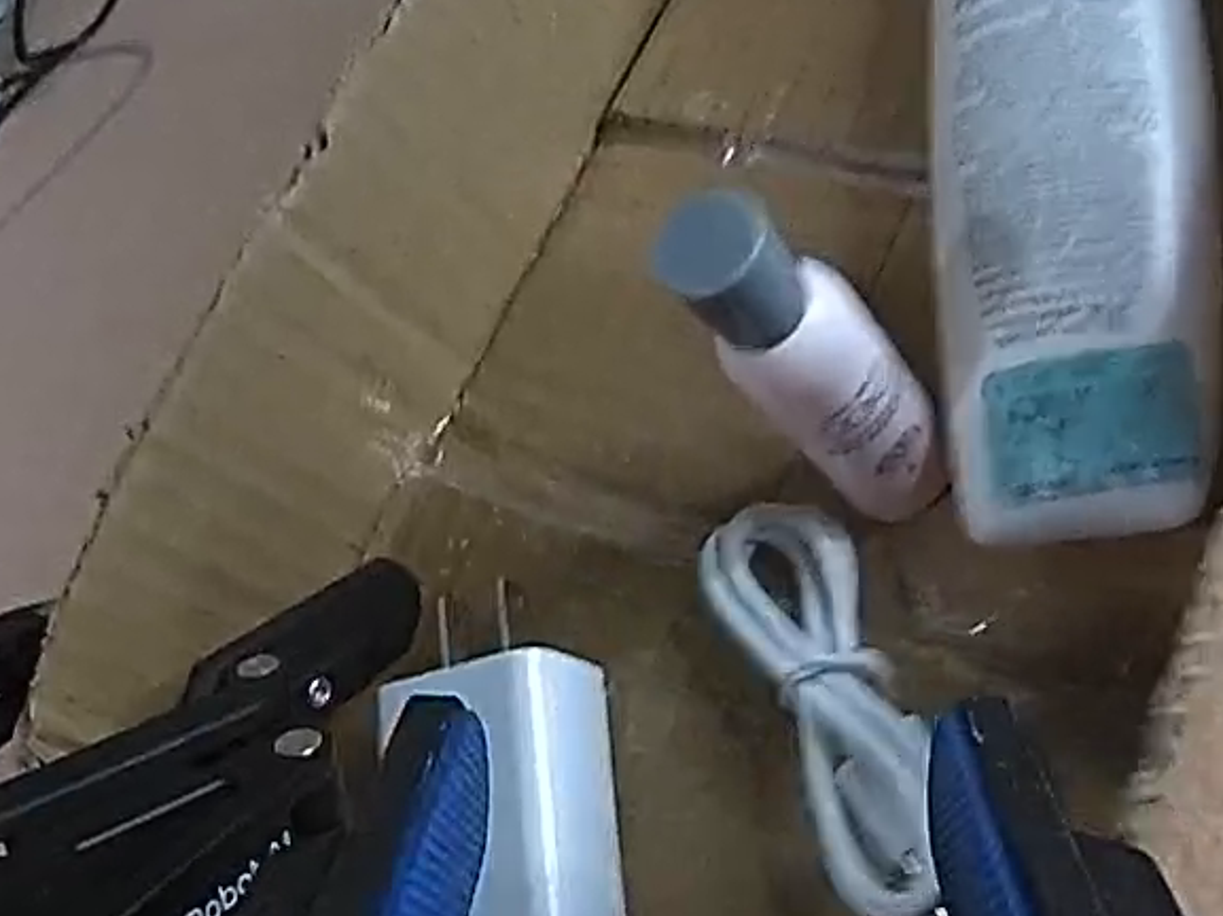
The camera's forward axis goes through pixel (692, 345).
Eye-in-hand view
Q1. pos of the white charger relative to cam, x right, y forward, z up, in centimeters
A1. -2.5, 18.9, -5.8

